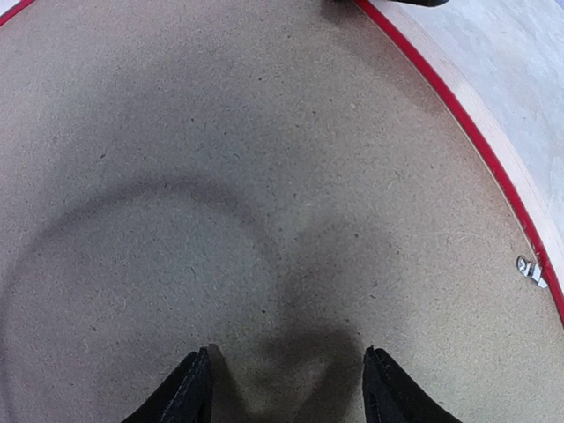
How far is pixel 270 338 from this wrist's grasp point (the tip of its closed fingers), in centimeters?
1.1

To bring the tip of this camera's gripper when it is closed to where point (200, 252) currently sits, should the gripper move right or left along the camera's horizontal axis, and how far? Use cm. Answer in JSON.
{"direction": "left", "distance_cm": 3.0}

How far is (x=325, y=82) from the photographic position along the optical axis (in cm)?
12.5

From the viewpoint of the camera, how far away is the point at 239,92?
12.1 cm

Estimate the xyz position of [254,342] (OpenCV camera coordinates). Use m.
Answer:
(-0.010, 0.045, 0.101)

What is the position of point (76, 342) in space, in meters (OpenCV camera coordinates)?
(-0.081, 0.051, 0.096)

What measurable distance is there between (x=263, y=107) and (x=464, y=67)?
4.90 inches

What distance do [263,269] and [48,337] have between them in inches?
3.76

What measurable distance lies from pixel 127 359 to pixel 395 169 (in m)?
0.126

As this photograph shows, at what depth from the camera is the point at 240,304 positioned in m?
0.103

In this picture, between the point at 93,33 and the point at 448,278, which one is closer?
the point at 448,278

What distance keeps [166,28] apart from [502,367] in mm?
229

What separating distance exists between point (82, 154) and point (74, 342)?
79 millimetres

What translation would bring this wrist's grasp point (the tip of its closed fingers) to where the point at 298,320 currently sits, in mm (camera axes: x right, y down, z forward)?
(4, -13, 9)

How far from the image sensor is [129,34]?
0.133 metres

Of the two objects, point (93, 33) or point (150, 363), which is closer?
point (150, 363)

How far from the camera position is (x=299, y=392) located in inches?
3.84

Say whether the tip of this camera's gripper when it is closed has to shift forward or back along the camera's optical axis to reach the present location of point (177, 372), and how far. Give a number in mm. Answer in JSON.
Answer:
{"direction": "back", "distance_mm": 18}

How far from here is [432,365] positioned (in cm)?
10.1

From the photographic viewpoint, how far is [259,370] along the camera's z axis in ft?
0.323

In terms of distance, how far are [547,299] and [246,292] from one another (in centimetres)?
14.3

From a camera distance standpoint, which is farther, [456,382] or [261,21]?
[261,21]

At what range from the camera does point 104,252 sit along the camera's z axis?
104 millimetres

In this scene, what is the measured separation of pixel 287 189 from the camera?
113mm

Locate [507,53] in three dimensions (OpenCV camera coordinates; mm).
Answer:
(155, -110, 156)
